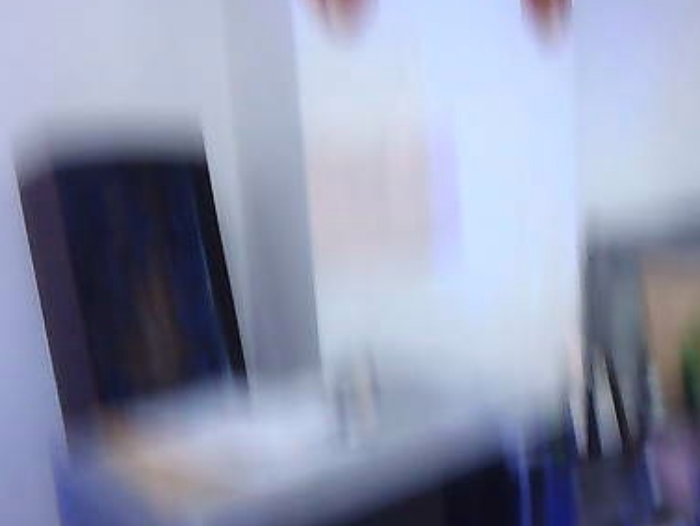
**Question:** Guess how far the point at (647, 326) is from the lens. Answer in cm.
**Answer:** 150.4

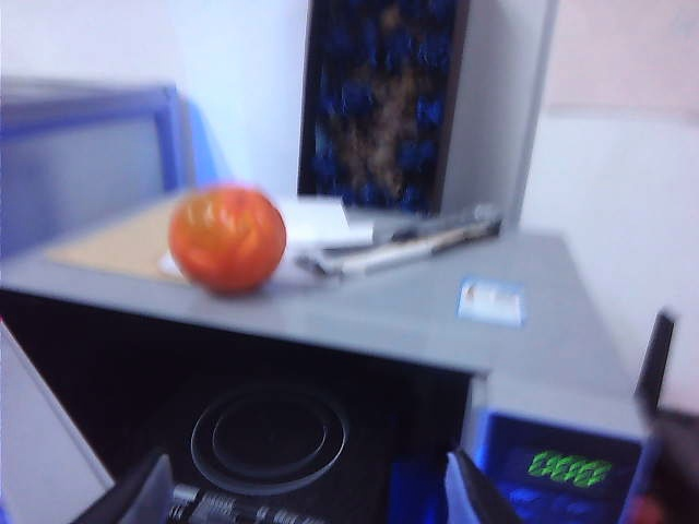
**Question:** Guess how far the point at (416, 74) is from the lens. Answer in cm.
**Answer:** 71.6

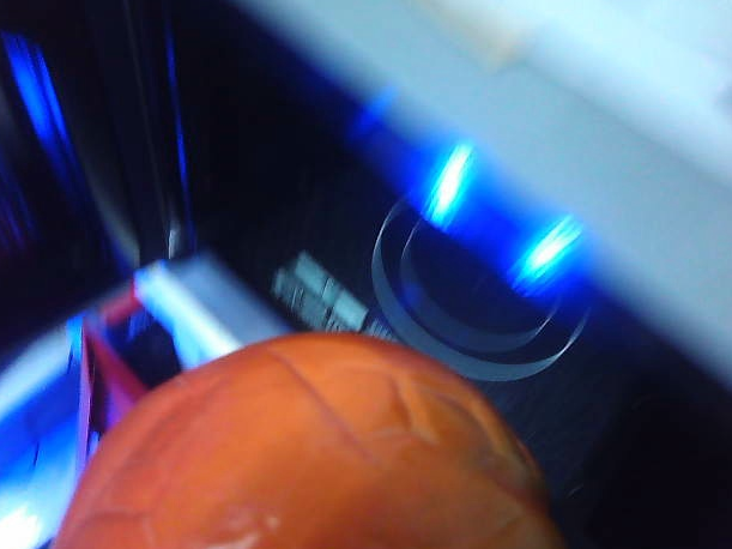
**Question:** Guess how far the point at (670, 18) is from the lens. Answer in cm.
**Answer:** 21.1

